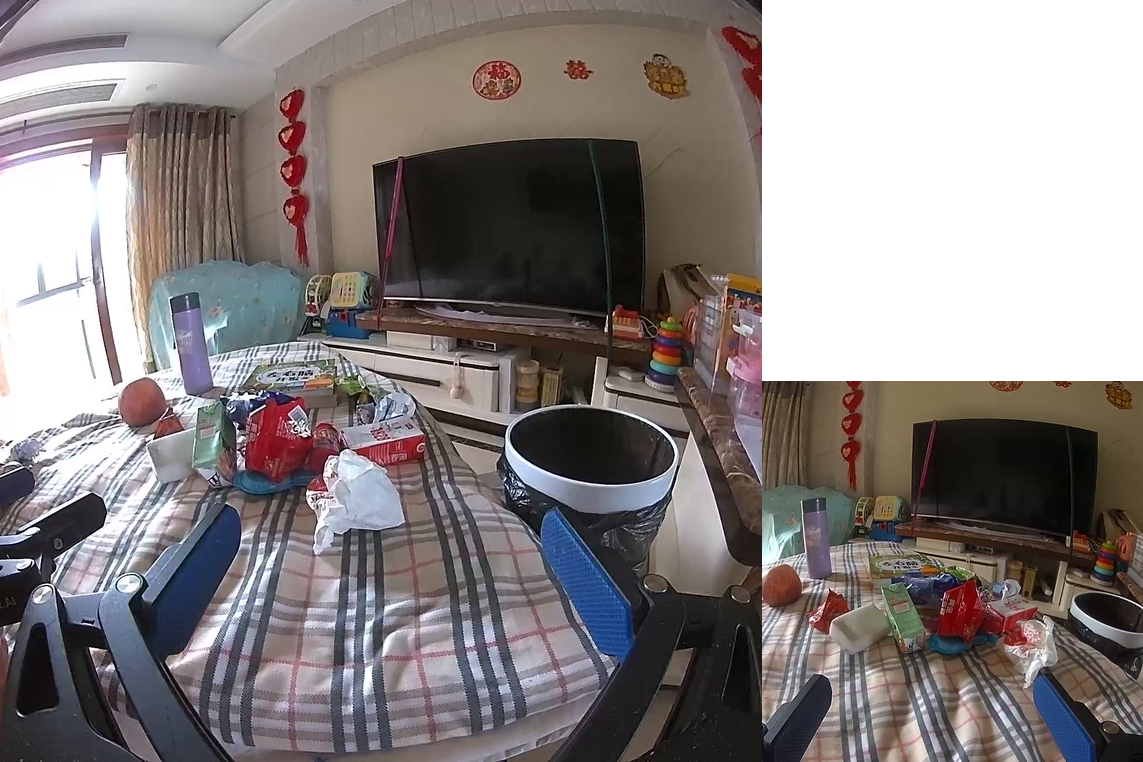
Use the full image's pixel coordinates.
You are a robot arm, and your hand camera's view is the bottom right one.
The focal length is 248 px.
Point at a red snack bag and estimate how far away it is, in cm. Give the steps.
Location: (962, 612)
Edges: (957, 636), (970, 579)
Size in the image = √((970 - 957)² + (636 - 579)²) = 58 px
True size ≈ 7.7 cm
Depth = focal length · true size / size in the image = 248 · 7.7 / 58 = 32.9 cm
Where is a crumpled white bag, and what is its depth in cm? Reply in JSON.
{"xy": [1034, 647], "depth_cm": 27.3}
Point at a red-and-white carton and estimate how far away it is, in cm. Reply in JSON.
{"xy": [1013, 609], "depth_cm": 39.0}
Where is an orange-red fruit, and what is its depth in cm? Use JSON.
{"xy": [781, 585], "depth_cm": 42.6}
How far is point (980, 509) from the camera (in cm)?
148.8
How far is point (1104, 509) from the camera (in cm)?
125.0
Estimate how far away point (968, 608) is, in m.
0.316
